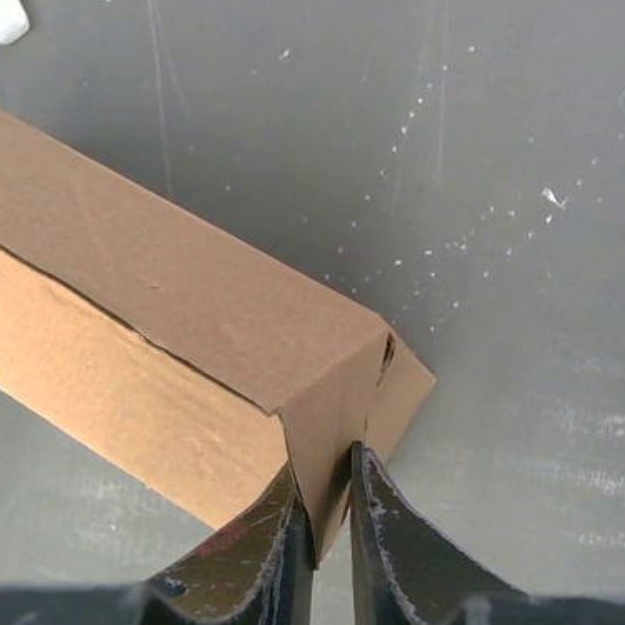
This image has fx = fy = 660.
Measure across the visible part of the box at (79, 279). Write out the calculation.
Actual span ≈ 6.4 cm
Opposite edges: (15, 397), (132, 184)
Span in the image = √((132 - 15)² + (397 - 184)²) = 243 px
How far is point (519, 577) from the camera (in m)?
0.32
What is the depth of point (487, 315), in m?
0.32
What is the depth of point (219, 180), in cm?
35.2
